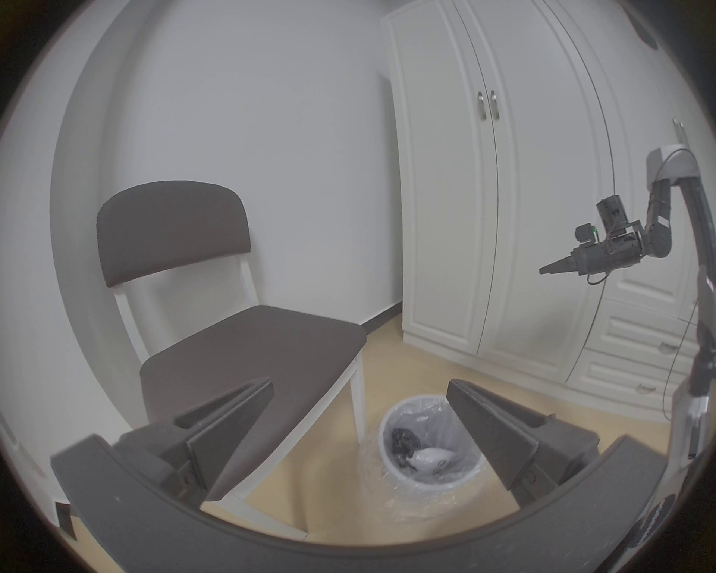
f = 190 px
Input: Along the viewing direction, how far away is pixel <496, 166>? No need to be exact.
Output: 49 cm
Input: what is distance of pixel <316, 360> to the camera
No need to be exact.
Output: 29 cm
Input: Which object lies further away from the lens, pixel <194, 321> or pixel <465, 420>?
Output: pixel <194, 321>
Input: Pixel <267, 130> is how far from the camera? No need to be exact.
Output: 53 cm
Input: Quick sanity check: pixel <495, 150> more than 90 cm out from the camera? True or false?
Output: false
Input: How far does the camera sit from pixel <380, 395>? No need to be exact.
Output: 71 cm
